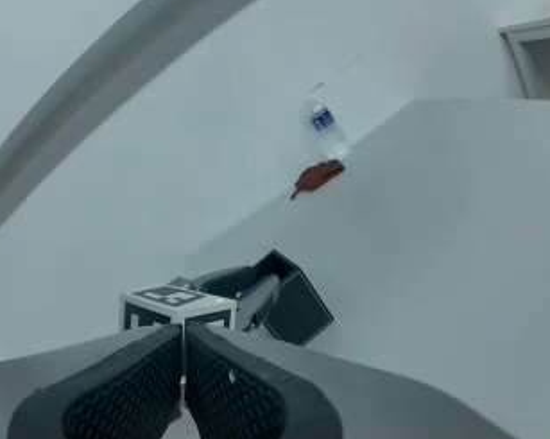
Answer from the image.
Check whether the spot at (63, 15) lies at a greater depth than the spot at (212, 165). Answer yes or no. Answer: No.
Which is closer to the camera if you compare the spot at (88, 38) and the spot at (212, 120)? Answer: The spot at (88, 38).
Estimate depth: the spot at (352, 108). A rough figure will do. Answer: 0.85 m.
